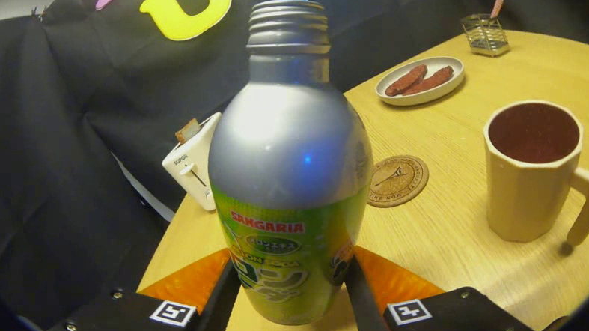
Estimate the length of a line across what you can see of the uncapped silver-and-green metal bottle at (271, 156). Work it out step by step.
Actual size ≈ 5.9 cm
Edge pixels: (211, 141), (369, 181)
Size in pixels = √((369 - 211)² + (181 - 141)²) = 163 px
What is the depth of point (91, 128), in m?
0.665
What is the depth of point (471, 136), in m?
0.270
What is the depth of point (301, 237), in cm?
8.2
